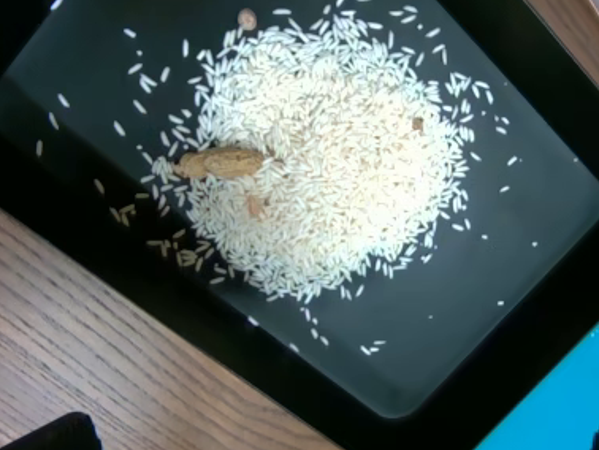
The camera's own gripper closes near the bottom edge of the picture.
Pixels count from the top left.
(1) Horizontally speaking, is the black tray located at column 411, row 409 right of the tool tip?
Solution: yes
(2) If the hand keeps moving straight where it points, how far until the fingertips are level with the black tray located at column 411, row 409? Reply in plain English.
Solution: For the fingertips to be even with the black tray located at column 411, row 409, the arm must advance 14.2 cm.
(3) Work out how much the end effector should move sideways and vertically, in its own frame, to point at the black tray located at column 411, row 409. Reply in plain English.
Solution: To line the gripper up with the black tray located at column 411, row 409 in its own frame, it should move 3.5 cm right and 12.2 cm down.
